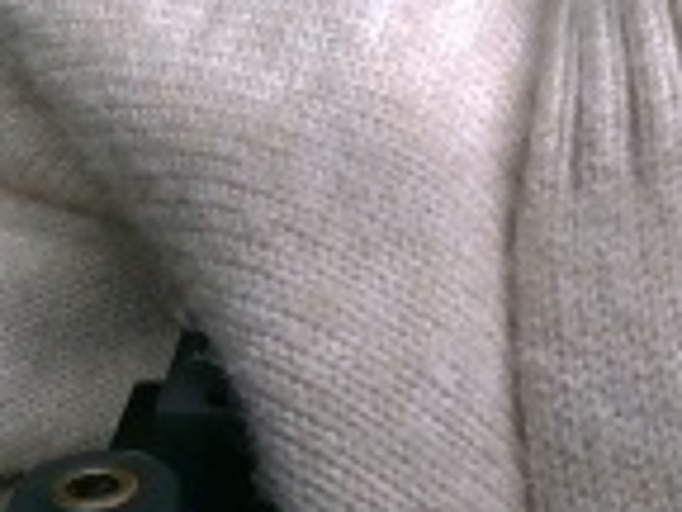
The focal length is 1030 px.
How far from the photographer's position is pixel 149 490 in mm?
74

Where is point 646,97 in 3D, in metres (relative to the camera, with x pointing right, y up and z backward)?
(0.023, 0.012, -0.076)

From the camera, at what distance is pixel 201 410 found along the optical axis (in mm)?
82

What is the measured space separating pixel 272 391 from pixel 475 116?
2.6cm

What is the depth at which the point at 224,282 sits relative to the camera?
0.260ft

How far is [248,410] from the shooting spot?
0.080 metres

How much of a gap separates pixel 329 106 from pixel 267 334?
0.70 inches

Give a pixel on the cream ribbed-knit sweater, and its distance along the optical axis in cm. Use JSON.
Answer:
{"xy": [314, 225], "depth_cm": 7.8}

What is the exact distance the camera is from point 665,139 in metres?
0.075

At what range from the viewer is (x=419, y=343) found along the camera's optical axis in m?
0.077

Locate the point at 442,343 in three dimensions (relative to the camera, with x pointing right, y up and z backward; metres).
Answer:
(0.008, -0.007, -0.077)

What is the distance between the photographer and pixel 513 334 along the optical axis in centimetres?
7.9

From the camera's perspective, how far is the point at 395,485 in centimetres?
7.5
